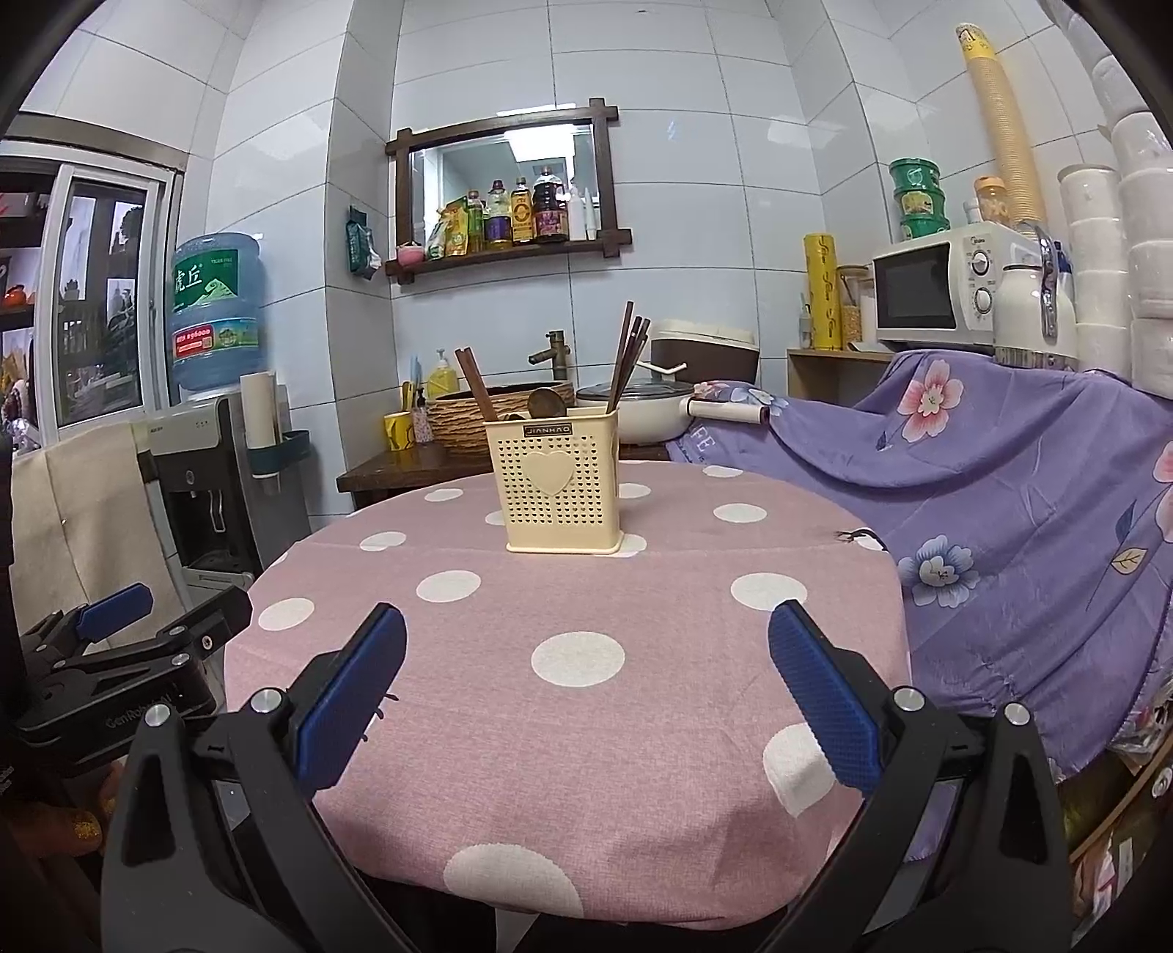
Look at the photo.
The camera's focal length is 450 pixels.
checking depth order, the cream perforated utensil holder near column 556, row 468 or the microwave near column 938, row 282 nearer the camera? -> the cream perforated utensil holder
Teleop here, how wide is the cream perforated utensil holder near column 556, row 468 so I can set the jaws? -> 13.4 centimeters
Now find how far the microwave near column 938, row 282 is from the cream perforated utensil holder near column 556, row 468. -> 89.6 centimeters
